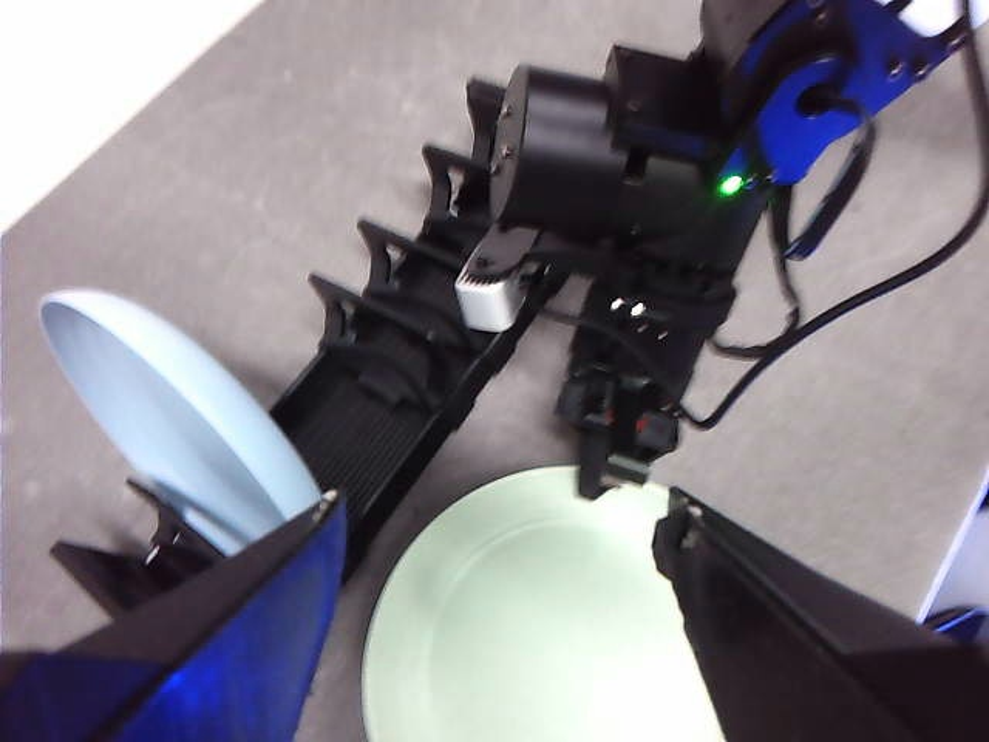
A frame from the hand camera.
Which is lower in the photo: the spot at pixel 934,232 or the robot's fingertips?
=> In the photo, the robot's fingertips appear lower than the spot at pixel 934,232.
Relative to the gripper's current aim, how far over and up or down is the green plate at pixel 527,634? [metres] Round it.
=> I'd say 0.01 metres to the right and 0.20 metres down.
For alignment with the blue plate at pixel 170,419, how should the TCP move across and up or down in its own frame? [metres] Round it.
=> To center the blue plate at pixel 170,419 on the tool axis, the gripper moves 0.20 metres to the left and 0.10 metres down.
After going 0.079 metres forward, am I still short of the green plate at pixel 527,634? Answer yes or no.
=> yes
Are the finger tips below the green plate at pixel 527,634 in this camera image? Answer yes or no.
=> No.
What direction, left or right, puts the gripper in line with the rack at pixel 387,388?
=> Looks like left.
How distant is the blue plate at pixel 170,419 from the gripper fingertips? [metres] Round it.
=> Something like 0.34 metres.
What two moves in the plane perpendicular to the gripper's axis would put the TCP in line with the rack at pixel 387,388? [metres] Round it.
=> The alignment correction needed for the rack at pixel 387,388 in the end effector's frame is 0.08 metres to the left and 0.10 metres down.
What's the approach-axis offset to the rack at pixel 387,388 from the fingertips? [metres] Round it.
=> Estimated 0.32 metres.
